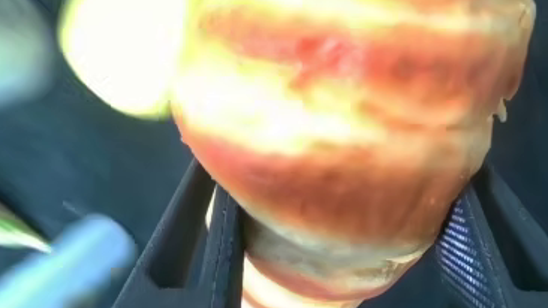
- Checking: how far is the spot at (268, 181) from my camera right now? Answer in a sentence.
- The image puts the spot at (268, 181) at a depth of 8.3 centimetres.
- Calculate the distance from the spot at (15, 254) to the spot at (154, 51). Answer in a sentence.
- The spot at (15, 254) and the spot at (154, 51) sit about 23.9 centimetres from each other.
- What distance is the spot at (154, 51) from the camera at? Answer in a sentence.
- The spot at (154, 51) lies at roughly 21.5 centimetres from the camera.
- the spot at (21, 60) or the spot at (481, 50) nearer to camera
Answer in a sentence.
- Out of the spot at (21, 60) and the spot at (481, 50), closest to the camera is the spot at (481, 50).
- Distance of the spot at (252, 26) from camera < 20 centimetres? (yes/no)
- Yes.
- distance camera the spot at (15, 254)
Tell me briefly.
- The spot at (15, 254) sits 36.8 centimetres from the camera.
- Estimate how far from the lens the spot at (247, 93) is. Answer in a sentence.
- Seen from the camera, the spot at (247, 93) lies at a depth of 8.2 centimetres.
